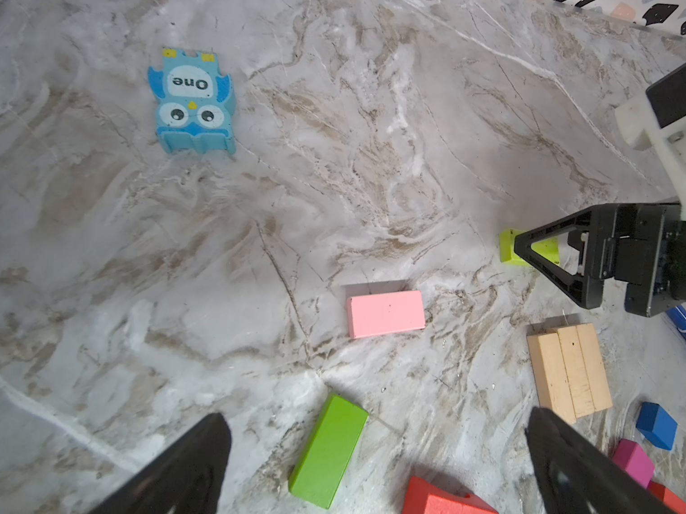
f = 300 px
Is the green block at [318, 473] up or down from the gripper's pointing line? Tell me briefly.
Shift down.
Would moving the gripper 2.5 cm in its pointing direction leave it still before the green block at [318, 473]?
yes
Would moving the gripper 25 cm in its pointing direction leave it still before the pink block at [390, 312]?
no
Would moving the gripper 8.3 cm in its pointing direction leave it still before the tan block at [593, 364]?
yes
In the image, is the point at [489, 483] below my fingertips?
Yes.
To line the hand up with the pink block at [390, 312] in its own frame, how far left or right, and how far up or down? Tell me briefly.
Move 10 mm right and 56 mm down.
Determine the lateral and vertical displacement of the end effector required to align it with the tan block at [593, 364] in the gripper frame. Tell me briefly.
The gripper should go 210 mm right and 131 mm down.
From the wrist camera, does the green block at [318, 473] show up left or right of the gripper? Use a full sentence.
Compared with the jaws, the green block at [318, 473] is off to the left.
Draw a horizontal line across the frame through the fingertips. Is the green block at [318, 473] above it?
No.
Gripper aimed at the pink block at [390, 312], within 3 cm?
no
